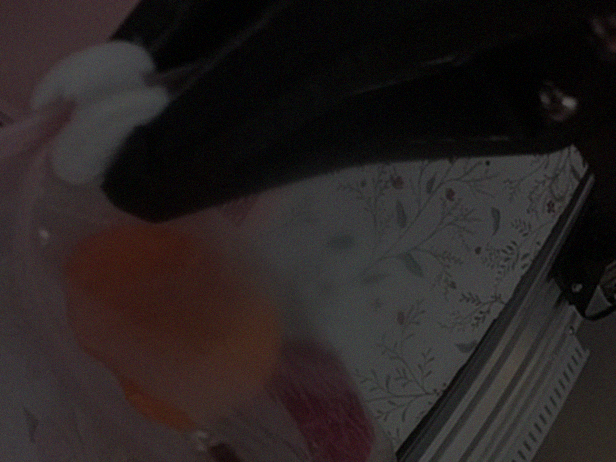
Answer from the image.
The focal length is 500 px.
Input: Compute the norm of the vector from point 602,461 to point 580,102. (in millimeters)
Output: 609
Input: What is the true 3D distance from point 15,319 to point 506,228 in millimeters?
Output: 413
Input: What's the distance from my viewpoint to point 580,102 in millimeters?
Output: 62
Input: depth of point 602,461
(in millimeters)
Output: 487
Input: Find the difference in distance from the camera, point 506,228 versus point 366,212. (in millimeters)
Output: 65
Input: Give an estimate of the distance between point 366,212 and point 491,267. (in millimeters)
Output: 141
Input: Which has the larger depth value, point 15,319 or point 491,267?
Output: point 491,267
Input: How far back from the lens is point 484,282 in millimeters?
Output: 425
